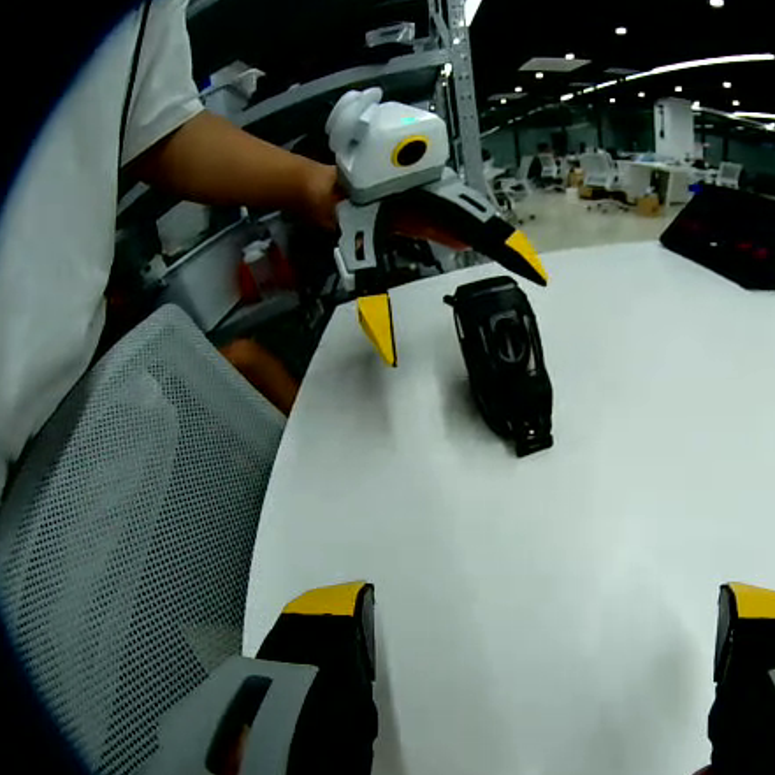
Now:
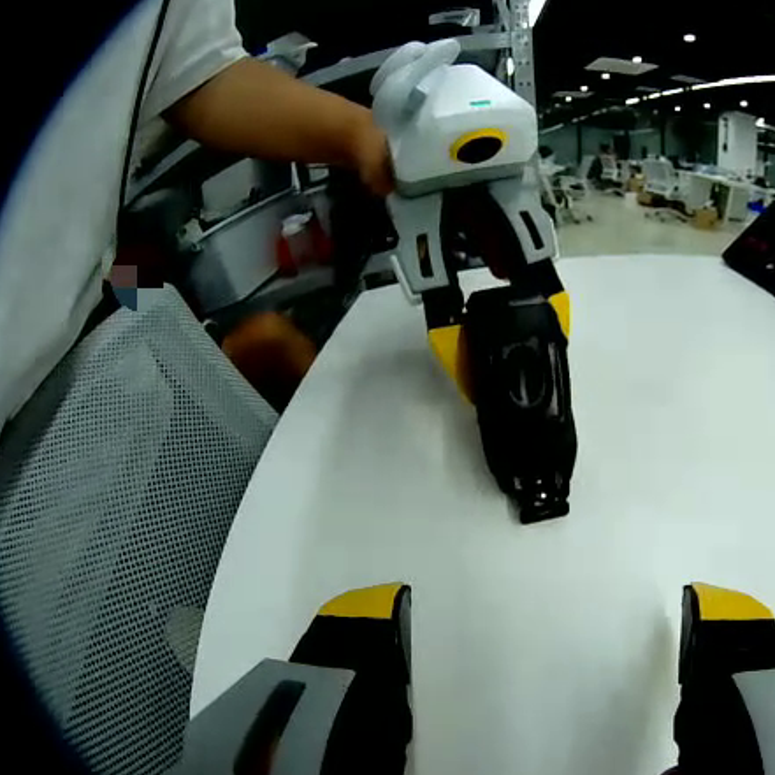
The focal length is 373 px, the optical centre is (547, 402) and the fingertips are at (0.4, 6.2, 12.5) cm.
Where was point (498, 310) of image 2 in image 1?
[482, 295]
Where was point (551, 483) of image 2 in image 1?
[537, 423]
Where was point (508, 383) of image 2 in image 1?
[498, 345]
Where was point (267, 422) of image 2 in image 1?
[278, 423]
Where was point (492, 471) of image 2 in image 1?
[487, 423]
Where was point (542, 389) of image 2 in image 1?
[522, 347]
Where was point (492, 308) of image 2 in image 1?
[477, 294]
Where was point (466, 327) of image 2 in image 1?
[458, 310]
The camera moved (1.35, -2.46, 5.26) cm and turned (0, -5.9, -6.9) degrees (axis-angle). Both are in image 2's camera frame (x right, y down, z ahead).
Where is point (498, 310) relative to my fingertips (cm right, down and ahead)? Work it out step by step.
Same point in image 1: (482, 295)
Lens distortion: small
With the camera's turn undone = (482, 295) rotated by (0, 5.9, 6.9) degrees = (534, 291)
Disparity in x = 534 - 498 = 36 px
Pixels from centre = 534 - 547 = -13 px
Depth = (focal length × move right - pixels from centre × move ahead) / disparity = (373 × 1.35 - (-13) × 5.26) / 36 = (503.55 - (-68.38)) / 36 = 571.93 / 36 = 15.9 cm
Right of the camera ≈ -2.1 cm
Down from the camera ≈ -4.1 cm
From the fingertips = (right, down, depth) - fingertips = (-2.1, -4.1, 15.9) - (0.4, 6.2, 12.5) = (-2.5, -10.3, 3.4) cm
Between the fingers? no
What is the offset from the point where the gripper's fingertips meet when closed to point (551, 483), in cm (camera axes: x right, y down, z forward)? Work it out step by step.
Same point in image 1: (537, 423)
Lens distortion: small
With the camera's turn undone = (537, 423) rotated by (0, 5.9, 6.9) degrees = (573, 424)
Disparity in y = 424 - 483 = -59 px
Pixels from centre = 424 - 402 = 22 px
Depth = (focal length × move down - pixels from centre × move ahead) / disparity = (373 × (-2.46) - 22 × 5.26) / (-59) = (-917.58 - 115.72) / (-59) = -1033.3 / (-59) = 17.5 cm
Right of the camera = (x - centre x) × depth / focal length = (551 - 547) × 17.5 / 373 = 0.2 cm
Down from the camera = (y - centre y) × depth / focal length = (483 - 402) × 17.5 / 373 = 3.8 cm
From the fingertips = (right, down, depth) - fingertips = (0.2, 3.8, 17.5) - (0.4, 6.2, 12.5) = (-0.2, -2.4, 5.0) cm
Between the fingers? no
